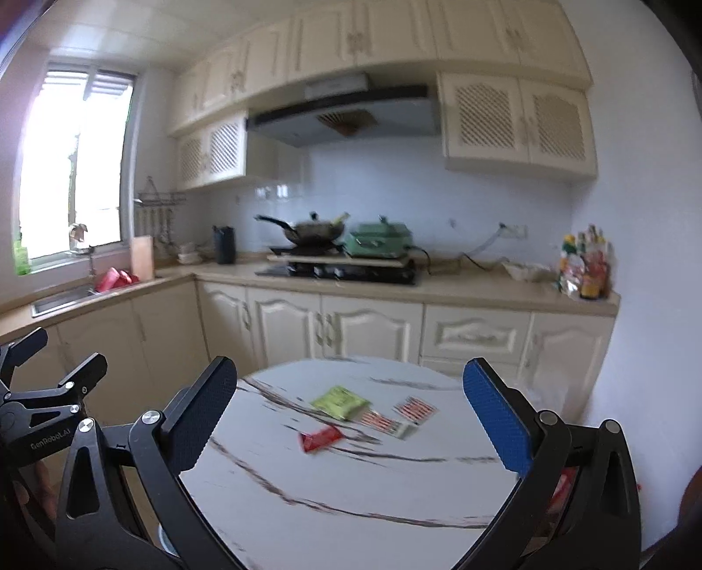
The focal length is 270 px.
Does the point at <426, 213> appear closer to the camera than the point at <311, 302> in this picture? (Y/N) N
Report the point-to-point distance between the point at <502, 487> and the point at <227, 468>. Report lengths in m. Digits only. 0.398
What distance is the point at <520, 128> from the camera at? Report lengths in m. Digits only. 0.849
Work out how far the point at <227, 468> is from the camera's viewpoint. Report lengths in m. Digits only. 0.300
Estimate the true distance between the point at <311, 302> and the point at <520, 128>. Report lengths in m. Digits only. 1.187
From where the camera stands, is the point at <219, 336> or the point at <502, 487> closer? point at <502, 487>
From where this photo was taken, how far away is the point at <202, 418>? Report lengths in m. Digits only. 0.072
